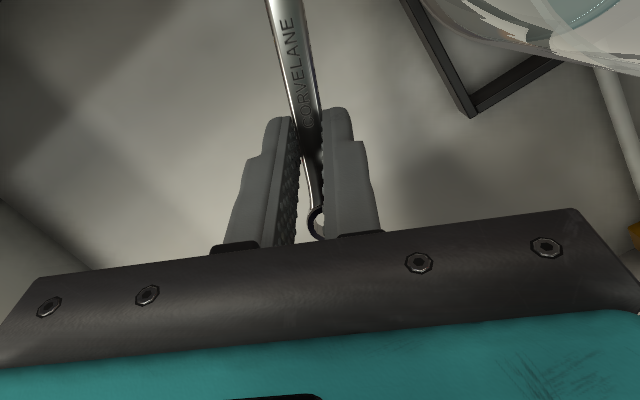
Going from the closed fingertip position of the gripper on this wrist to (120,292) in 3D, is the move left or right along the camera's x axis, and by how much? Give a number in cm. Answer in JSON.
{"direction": "left", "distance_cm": 3.5}

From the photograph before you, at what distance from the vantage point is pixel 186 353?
0.056 meters

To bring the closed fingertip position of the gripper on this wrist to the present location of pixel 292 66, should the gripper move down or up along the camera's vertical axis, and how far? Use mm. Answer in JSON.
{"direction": "up", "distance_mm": 23}

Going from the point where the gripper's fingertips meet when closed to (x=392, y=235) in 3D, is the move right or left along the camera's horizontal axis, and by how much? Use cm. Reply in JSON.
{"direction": "right", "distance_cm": 1.8}

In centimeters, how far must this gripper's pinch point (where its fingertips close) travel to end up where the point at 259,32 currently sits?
10.8

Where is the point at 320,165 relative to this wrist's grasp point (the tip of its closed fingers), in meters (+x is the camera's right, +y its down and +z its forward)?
(0.004, 0.014, 0.004)

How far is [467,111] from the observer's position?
216 millimetres

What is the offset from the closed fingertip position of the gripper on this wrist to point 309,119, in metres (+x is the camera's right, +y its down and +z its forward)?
(-0.001, -0.005, -0.005)

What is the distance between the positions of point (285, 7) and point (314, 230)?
94 mm

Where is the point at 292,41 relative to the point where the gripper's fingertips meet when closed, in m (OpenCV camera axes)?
(-0.007, -0.031, -0.019)

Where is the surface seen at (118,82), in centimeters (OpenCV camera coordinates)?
(-13.7, -8.0, 23.6)

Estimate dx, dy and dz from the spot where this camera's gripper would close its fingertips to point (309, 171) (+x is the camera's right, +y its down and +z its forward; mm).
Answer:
(-1, 16, 6)

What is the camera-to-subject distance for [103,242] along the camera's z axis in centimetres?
30.1

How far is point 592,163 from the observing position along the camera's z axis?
0.827ft

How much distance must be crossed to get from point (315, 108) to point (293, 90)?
0.44 inches

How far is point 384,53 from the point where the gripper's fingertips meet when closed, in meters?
0.107

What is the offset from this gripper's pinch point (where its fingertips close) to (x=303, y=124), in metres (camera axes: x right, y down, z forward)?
(-0.003, -0.003, -0.005)

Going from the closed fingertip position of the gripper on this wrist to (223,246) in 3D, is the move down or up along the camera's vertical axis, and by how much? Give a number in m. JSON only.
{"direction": "down", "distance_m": 0.040}

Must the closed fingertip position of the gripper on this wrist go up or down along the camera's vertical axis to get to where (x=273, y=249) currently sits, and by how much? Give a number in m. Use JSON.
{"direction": "down", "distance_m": 0.039}
